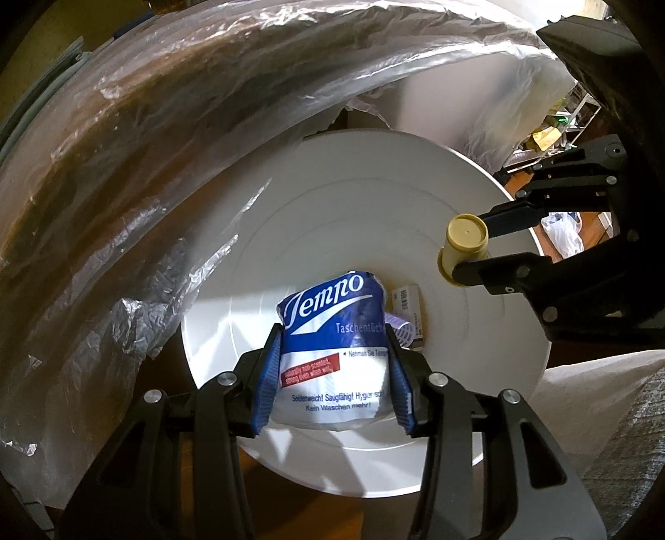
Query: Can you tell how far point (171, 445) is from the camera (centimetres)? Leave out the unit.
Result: 5.1
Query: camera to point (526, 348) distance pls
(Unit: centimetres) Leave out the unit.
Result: 13.6
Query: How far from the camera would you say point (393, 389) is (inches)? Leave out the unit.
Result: 3.3
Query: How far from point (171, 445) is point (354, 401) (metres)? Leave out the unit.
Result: 0.062
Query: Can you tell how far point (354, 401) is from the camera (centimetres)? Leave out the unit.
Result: 8.1
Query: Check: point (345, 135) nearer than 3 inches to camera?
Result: no
